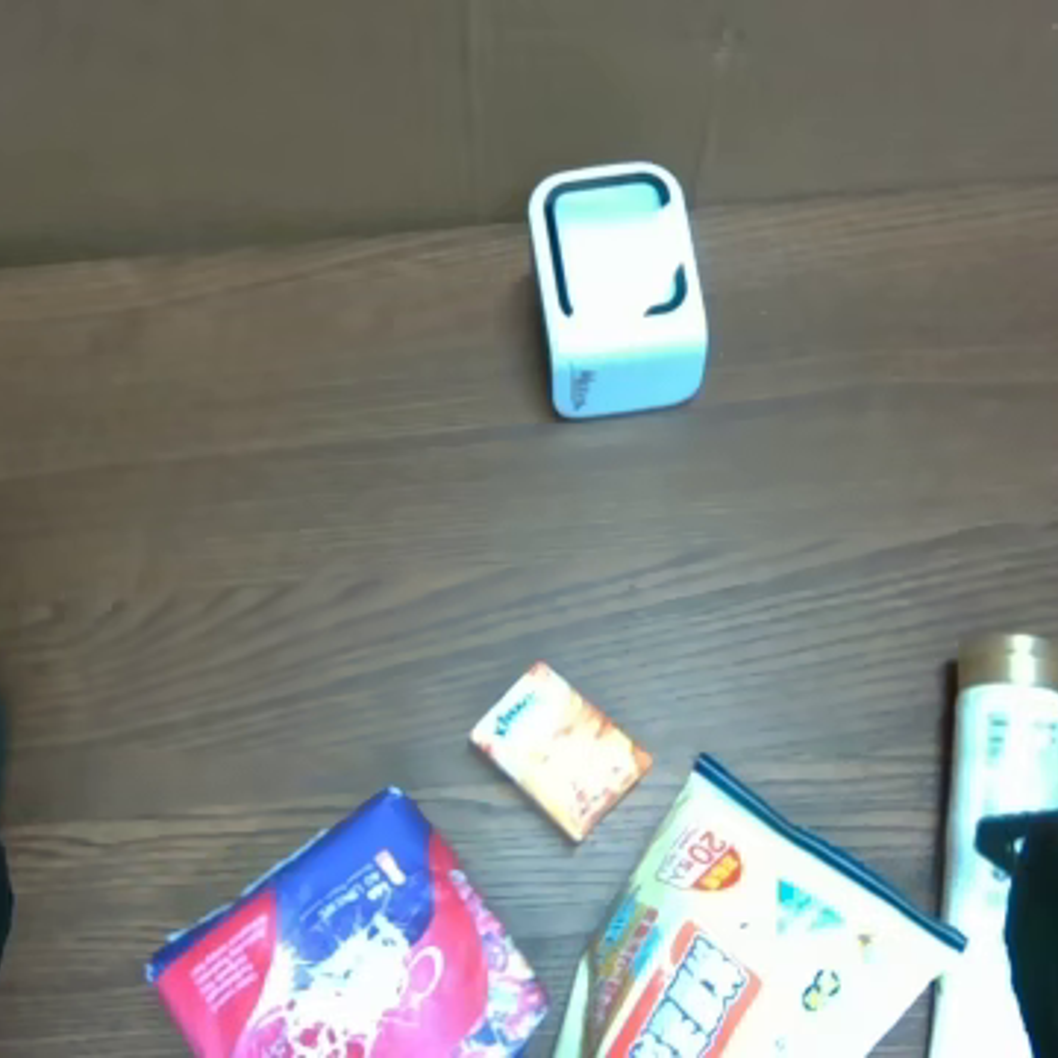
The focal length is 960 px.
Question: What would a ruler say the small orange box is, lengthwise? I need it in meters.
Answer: Approximately 0.077 metres

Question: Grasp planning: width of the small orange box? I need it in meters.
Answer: Approximately 0.055 metres

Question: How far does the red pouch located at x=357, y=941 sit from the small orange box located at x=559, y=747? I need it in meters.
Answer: Approximately 0.131 metres

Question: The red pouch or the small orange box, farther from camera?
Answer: The small orange box

